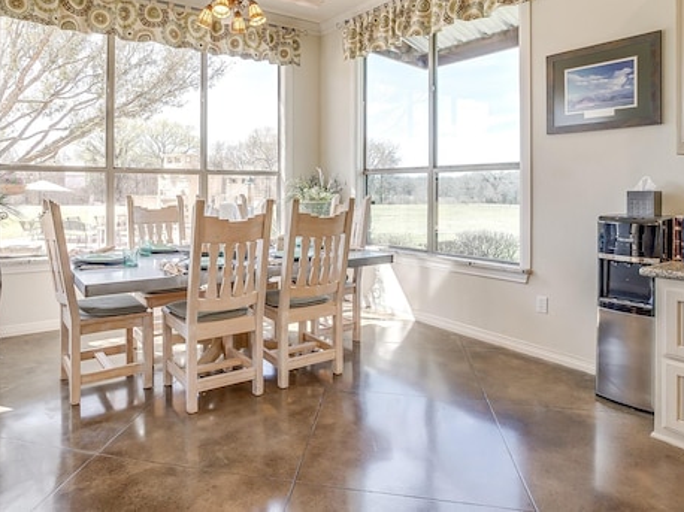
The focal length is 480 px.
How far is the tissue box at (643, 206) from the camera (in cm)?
271.1
